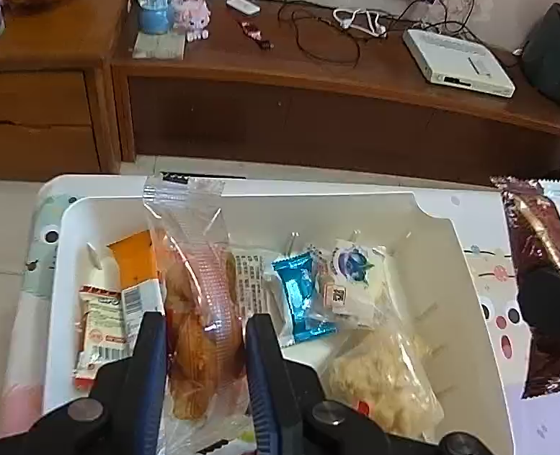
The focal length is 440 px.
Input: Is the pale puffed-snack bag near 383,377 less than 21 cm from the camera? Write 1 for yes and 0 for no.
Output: 0
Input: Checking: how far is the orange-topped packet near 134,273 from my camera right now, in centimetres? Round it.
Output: It's 32 cm away.
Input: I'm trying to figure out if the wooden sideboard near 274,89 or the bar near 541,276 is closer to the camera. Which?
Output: The bar is in front.
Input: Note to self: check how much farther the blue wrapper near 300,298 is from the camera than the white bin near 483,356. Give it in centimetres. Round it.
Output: Approximately 6 cm.
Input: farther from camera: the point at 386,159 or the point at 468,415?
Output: The more distant is the point at 386,159.
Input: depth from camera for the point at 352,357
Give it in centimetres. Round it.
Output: 31 cm, roughly.
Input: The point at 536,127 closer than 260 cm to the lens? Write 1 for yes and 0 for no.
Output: 1
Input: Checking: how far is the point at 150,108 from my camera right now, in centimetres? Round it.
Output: About 114 cm.
